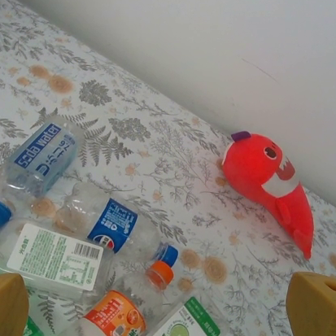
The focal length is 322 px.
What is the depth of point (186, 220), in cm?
49.0
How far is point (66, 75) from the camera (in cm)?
55.7
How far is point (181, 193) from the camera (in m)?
0.51
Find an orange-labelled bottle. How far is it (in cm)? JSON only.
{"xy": [118, 315], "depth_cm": 32.2}
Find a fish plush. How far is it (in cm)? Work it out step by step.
Position in the image: (268, 177)
Endpoints: (232, 144), (314, 223)
Span in the image = √((314 - 232)² + (223 - 144)²) = 114 px
Actual span ≈ 18.8 cm
Depth = focal length × actual span / span in the image = 322 × 18.8 / 114 = 53.1 cm
